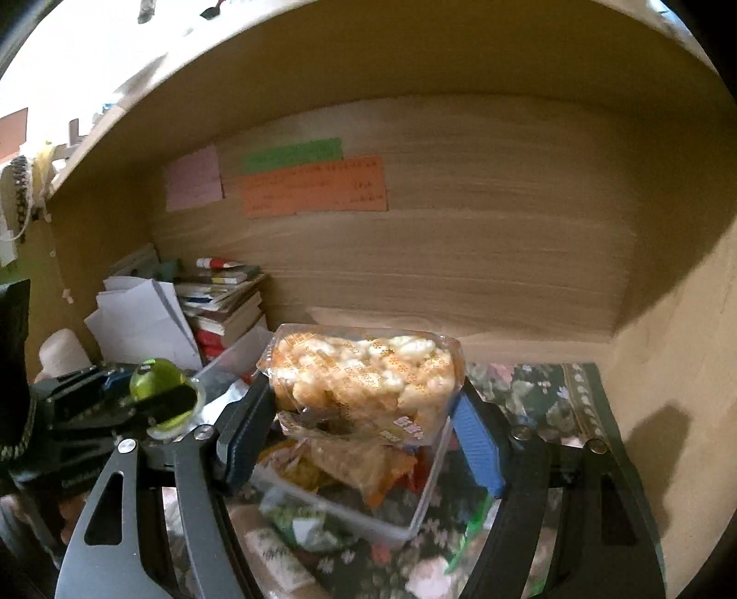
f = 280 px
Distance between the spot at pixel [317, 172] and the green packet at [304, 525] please about 346 mm
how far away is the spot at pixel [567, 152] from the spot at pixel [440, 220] about 169 mm
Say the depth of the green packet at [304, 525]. about 150 mm
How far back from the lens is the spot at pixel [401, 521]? about 188 mm
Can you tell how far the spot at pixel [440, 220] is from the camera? about 294 mm
